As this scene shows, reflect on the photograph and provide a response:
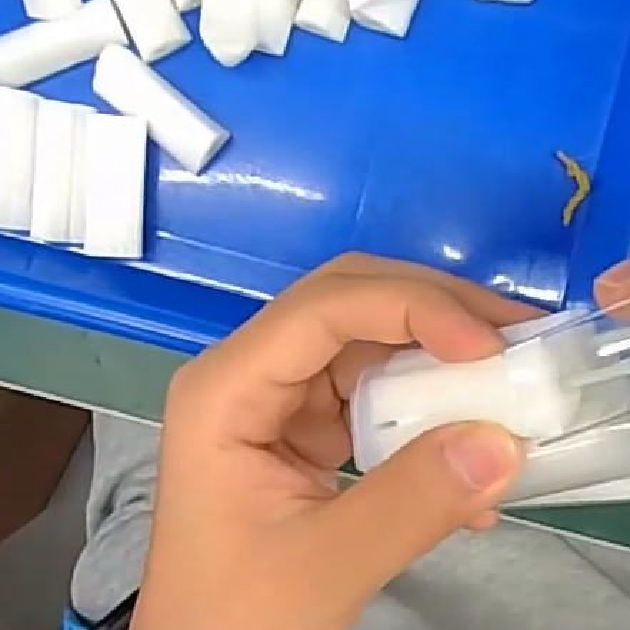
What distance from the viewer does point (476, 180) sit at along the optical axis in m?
0.288

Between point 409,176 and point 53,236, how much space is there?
0.119m

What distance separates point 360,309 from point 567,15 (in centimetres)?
16.0

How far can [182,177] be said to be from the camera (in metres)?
0.286

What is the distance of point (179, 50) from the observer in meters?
0.283

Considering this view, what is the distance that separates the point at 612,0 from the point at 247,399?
7.62 inches

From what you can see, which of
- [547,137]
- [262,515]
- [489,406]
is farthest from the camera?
[547,137]

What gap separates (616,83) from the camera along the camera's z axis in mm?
284

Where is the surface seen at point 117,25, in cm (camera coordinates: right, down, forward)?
(-6.5, -9.6, 28.1)

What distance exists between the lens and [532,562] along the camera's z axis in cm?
37.7

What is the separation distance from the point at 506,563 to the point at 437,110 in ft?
0.682

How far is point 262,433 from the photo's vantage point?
0.650ft

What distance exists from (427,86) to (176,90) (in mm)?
85

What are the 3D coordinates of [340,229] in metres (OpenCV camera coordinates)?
(0.009, -0.030, 0.293)

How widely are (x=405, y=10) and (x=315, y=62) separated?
0.114 feet

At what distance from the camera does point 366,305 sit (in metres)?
0.184

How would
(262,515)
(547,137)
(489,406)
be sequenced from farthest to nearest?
1. (547,137)
2. (262,515)
3. (489,406)

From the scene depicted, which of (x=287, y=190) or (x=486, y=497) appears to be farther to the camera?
(x=287, y=190)

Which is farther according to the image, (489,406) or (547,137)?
(547,137)

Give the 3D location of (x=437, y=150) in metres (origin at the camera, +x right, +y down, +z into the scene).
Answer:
(0.042, -0.057, 0.289)

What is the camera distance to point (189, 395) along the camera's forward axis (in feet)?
0.650

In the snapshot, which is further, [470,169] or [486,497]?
[470,169]

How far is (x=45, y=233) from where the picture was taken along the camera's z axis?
27.8 cm
